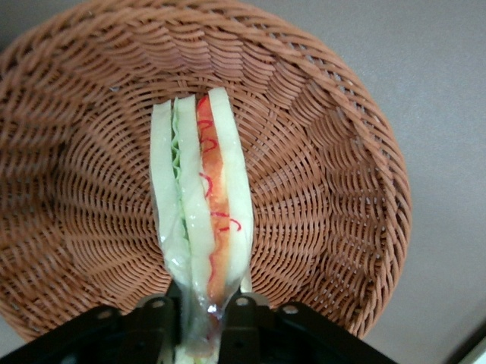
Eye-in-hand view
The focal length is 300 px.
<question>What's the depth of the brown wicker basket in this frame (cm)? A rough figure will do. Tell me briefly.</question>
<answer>The z-distance from the camera to the brown wicker basket is 22cm.</answer>
